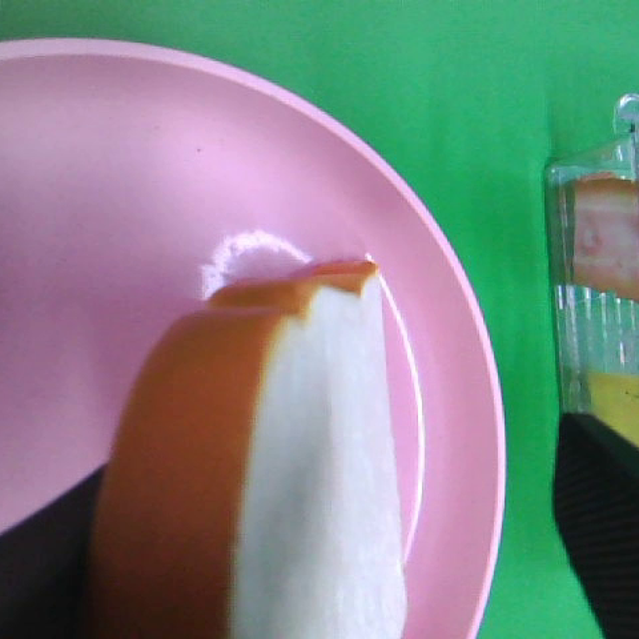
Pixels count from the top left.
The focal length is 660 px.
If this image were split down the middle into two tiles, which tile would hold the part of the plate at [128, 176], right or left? Left
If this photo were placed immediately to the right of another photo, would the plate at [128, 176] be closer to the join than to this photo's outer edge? Yes
